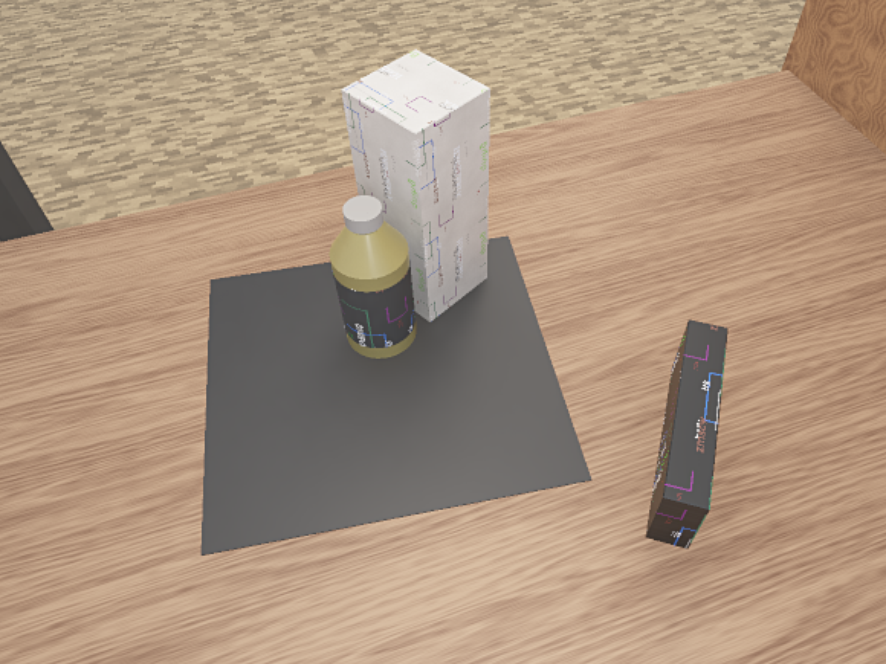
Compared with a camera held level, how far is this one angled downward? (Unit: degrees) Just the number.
51
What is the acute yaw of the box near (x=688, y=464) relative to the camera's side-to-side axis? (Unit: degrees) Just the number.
72
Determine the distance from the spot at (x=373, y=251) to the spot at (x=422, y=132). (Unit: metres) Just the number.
0.10
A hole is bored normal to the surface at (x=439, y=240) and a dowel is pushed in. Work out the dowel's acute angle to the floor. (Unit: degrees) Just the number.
0
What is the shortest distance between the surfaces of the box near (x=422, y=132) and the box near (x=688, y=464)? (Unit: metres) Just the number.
0.20
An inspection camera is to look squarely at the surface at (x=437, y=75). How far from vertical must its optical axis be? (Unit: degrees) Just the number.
0
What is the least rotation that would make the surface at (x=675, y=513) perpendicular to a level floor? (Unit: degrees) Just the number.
0
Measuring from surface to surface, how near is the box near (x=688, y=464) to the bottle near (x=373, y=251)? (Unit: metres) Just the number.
0.23
